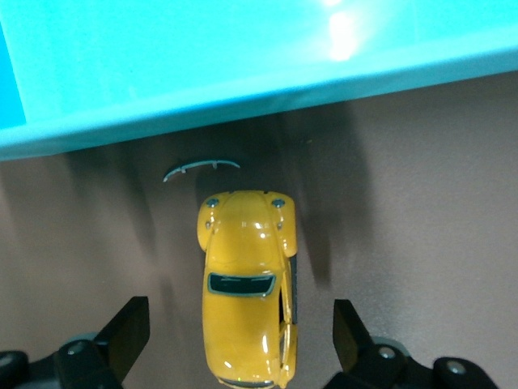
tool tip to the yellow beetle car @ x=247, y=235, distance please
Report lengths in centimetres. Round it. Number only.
5
